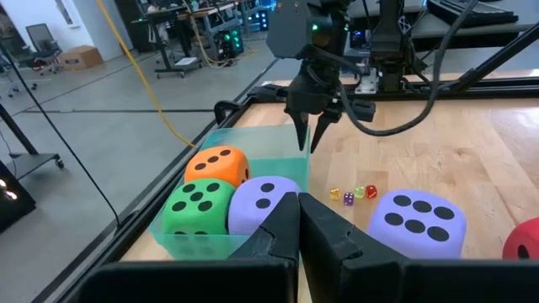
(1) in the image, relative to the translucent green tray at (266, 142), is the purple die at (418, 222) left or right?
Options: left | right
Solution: right
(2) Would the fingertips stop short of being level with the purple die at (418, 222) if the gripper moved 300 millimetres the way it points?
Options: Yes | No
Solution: No
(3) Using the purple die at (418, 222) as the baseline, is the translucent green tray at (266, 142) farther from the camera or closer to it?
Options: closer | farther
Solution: farther
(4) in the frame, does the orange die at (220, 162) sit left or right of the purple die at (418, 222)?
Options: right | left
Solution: left
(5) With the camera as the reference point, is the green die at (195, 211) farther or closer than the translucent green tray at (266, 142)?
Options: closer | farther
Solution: closer
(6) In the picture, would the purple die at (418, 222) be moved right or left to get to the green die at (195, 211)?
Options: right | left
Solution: left
